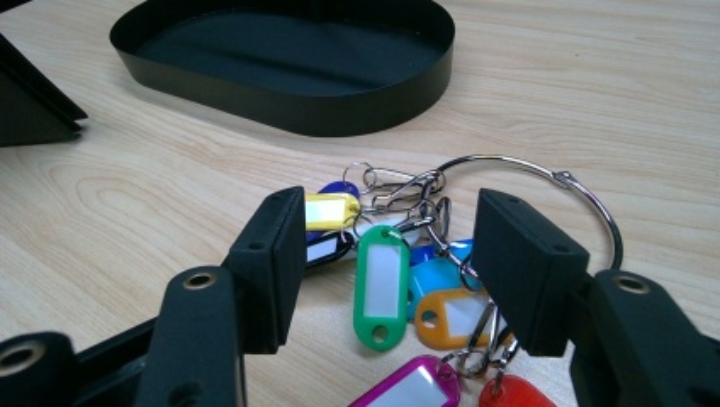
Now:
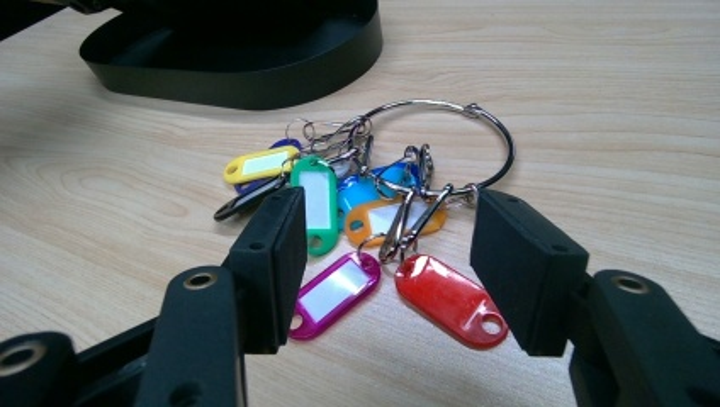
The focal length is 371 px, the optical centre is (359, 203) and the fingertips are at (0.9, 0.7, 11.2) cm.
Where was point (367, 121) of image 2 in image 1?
[440, 176]
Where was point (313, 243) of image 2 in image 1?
[375, 332]
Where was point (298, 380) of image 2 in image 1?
out of view
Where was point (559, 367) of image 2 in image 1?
out of view
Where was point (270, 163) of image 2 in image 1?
[324, 213]
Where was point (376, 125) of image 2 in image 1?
[449, 180]
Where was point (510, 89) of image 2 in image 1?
[604, 155]
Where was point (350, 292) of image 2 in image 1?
out of view
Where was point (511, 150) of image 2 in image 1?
[619, 242]
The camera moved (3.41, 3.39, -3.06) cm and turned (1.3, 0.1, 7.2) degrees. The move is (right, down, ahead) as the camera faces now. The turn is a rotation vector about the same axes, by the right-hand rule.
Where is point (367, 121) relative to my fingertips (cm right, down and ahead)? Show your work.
In image 1: (440, 176)
Lens distortion: small
With the camera's turn undone = (440, 176) rotated by (-1.3, -0.1, -7.2) degrees = (436, 175)
Shift in x = 436 - 367 = 69 px
Pixels from centre = 436 - 359 = 77 px
Depth = (focal length * move right - pixels from centre * move ahead) / shift = (371 * 3.41 - 77 * (-3.06)) / 69 = (1265.11 - (-235.62)) / 69 = 1500.73 / 69 = 21.7 cm
Right of the camera = (x - centre x) * depth / focal length = (367 - 359) * 21.7 / 371 = 0.5 cm
Down from the camera = (y - centre y) * depth / focal length = (121 - 203) * 21.7 / 371 = -4.8 cm
From the fingertips = (right, down, depth) - fingertips = (0.5, -4.8, 21.7) - (0.9, 0.7, 11.2) = (-0.4, -5.5, 10.5) cm
Between the fingers? no
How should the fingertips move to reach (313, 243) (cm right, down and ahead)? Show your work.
In image 1: (375, 332)
Lens distortion: small
With the camera's turn undone = (375, 332) rotated by (-1.3, -0.1, -7.2) degrees = (391, 338)
Shift in y = 338 - 243 = 95 px
Pixels from centre = 338 - 203 = 135 px
Depth = (focal length * move down - pixels from centre * move ahead) / shift = (371 * 3.39 - 135 * (-3.06)) / 95 = (1257.69 - (-413.1)) / 95 = 1670.79 / 95 = 17.6 cm
Right of the camera = (x - centre x) * depth / focal length = (313 - 359) * 17.6 / 371 = -2.2 cm
Down from the camera = (y - centre y) * depth / focal length = (243 - 203) * 17.6 / 371 = 1.9 cm
From the fingertips = (right, down, depth) - fingertips = (-2.2, 1.9, 17.6) - (0.9, 0.7, 11.2) = (-3.1, 1.2, 6.4) cm
Between the fingers? no
